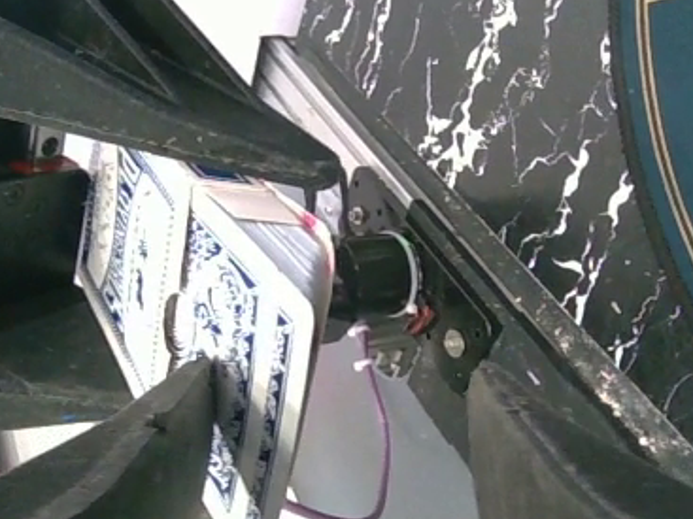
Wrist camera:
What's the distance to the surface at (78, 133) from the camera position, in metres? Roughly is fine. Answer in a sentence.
Looking through the camera, the surface at (78, 133) is about 0.15 m away.

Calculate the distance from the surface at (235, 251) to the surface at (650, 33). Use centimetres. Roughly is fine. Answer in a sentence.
The estimated distance from the surface at (650, 33) to the surface at (235, 251) is 30 cm.

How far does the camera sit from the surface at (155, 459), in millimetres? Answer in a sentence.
The estimated depth of the surface at (155, 459) from the camera is 101 mm.

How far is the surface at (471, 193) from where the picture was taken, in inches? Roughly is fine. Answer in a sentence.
Relative to the camera, the surface at (471, 193) sits at a depth of 20 in.

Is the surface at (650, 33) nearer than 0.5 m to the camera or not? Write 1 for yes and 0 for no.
1

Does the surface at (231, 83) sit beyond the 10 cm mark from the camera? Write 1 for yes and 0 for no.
1

